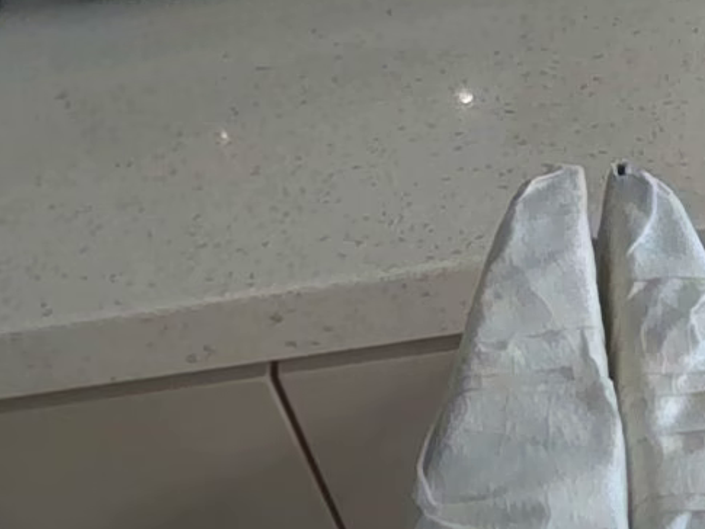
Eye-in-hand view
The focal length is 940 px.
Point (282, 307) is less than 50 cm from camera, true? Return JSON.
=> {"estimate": true}
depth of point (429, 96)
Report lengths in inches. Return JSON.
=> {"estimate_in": 17.0}
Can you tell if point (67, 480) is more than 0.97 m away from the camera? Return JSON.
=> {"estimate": false}
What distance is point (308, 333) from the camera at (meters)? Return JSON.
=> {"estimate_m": 0.373}
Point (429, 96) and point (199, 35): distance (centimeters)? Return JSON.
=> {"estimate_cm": 14.4}
